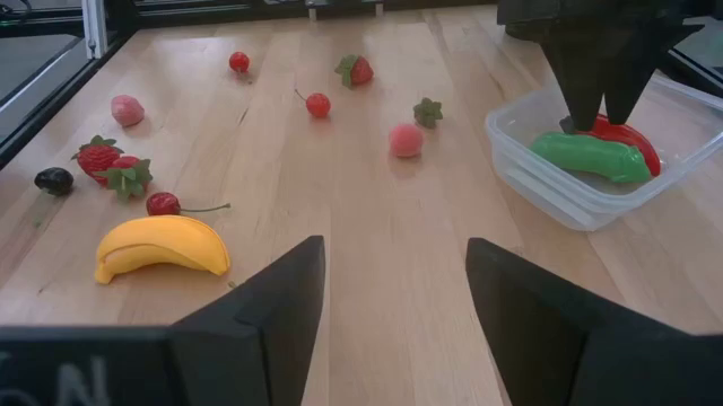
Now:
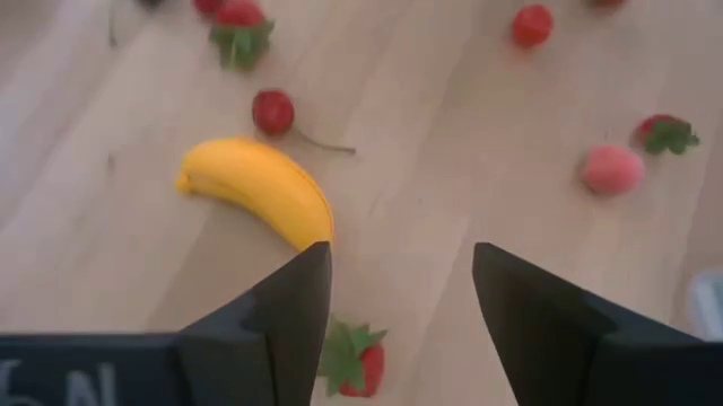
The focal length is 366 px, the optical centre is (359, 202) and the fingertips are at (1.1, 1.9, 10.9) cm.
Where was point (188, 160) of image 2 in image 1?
[100, 246]
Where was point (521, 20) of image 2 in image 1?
[309, 103]
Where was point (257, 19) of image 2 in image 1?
[137, 162]
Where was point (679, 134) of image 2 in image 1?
[436, 111]
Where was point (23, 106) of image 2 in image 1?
out of view
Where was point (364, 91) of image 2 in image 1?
[226, 175]
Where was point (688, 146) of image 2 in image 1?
[442, 115]
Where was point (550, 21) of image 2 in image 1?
[325, 97]
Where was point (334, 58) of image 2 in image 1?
[200, 167]
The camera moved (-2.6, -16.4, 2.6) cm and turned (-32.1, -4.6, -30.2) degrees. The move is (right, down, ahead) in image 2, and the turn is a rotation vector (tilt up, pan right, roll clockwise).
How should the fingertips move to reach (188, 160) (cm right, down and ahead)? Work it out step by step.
Same point in image 1: (100, 246)
Lens distortion: small
With the camera's turn undone = (100, 246) rotated by (32.1, 4.6, 30.2) degrees = (167, -117)
Parallax in y = -117 - 160 = -277 px
Pixels from centre = -117 - 202 = -319 px
Depth = (focal length · move down - pixels from centre · move ahead) / parallax = (366 · (-16.4) - (-319) · 2.6) / (-277) = (-6002.4 - (-829.4)) / (-277) = -5173 / (-277) = 18.7 cm
Right of the camera = (x - centre x) · depth / focal length = (188 - 359) · 18.7 / 366 = -8.7 cm
Down from the camera = (y - centre y) · depth / focal length = (160 - 202) · 18.7 / 366 = -2.1 cm
From the fingertips = (right, down, depth) - fingertips = (-8.7, -2.1, 18.7) - (1.1, 1.9, 10.9) = (-9.8, -4.0, 7.8) cm
Between the fingers? no
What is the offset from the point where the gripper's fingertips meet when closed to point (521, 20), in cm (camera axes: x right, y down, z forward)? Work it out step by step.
Same point in image 1: (309, 103)
Lens distortion: small
With the camera's turn undone = (309, 103) rotated by (32.1, 4.6, 30.2) degrees = (474, -191)
Parallax in y = -191 - 20 = -211 px
Pixels from centre = -191 - 202 = -393 px
Depth = (focal length · move down - pixels from centre · move ahead) / parallax = (366 · (-16.4) - (-393) · 2.6) / (-211) = (-6002.4 - (-1021.8)) / (-211) = -4980.6 / (-211) = 23.6 cm
Right of the camera ≈ 10.6 cm
Down from the camera ≈ -11.9 cm
From the fingertips = (right, down, depth) - fingertips = (10.6, -11.9, 23.6) - (1.1, 1.9, 10.9) = (9.5, -13.8, 12.7) cm
Between the fingers? no
